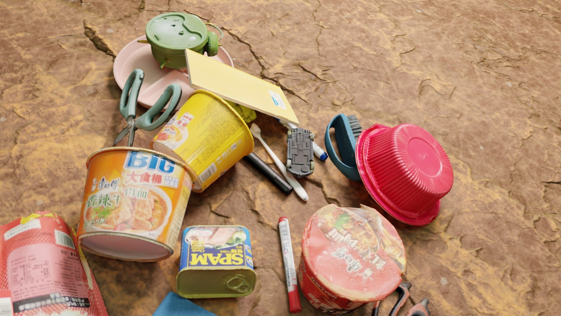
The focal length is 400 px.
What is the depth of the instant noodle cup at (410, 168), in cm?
67.5
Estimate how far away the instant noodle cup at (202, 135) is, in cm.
63.3
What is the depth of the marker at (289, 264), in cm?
59.4
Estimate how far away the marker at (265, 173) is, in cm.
68.8
